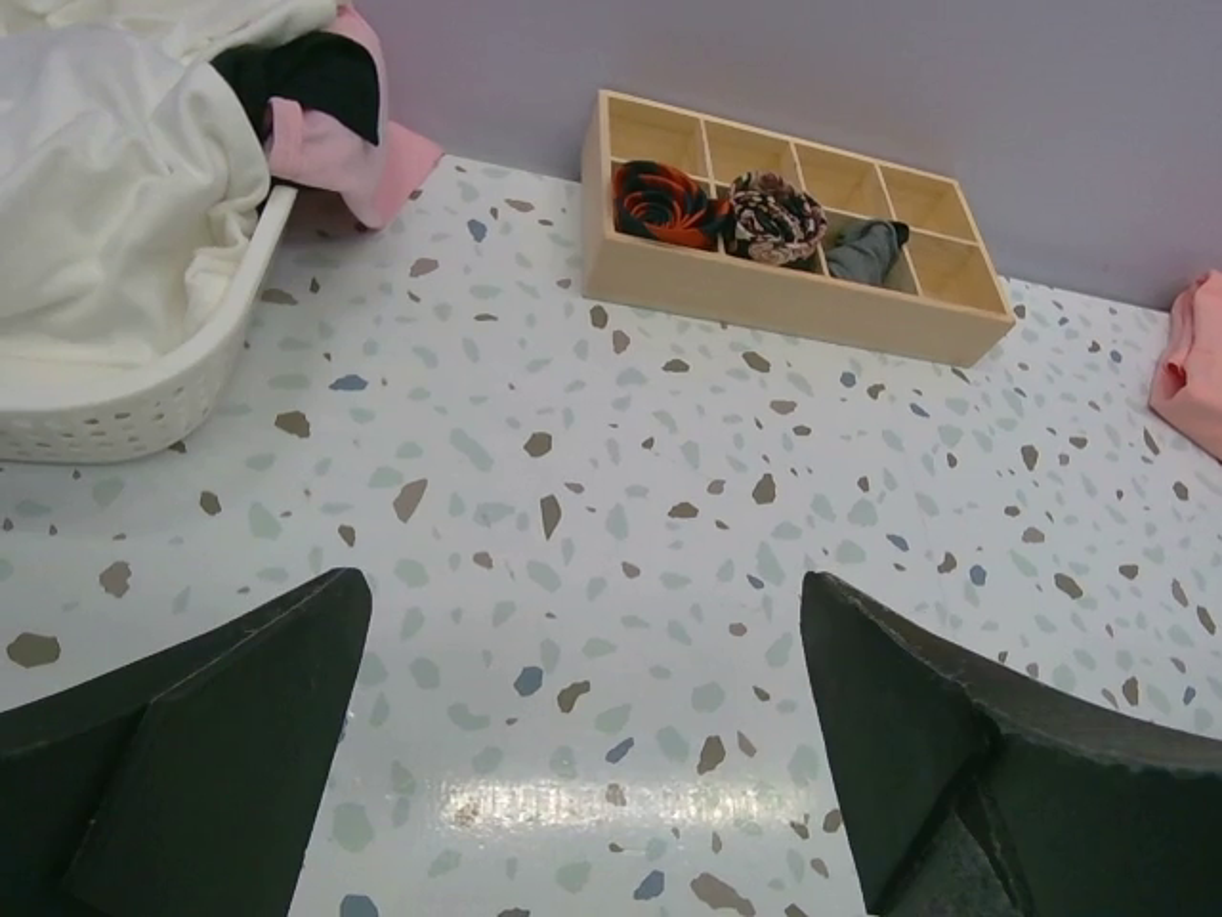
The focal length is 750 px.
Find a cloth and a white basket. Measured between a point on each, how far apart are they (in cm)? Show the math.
Cloth: pixel (663, 205), depth ~ 50.1 cm
White basket: pixel (125, 415), depth ~ 30.4 cm
Difference in the image plane ~ 27.9 cm
Depth difference = 50.1 - 30.4 = 19.7 cm
Straight-line distance = sqrt(difference in the image plane**2 + depth difference**2) = sqrt(27.9**2 + 19.7**2) = 34.2 cm
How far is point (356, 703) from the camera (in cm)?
32.7
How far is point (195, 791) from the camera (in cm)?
8.7
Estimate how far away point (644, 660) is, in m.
0.376
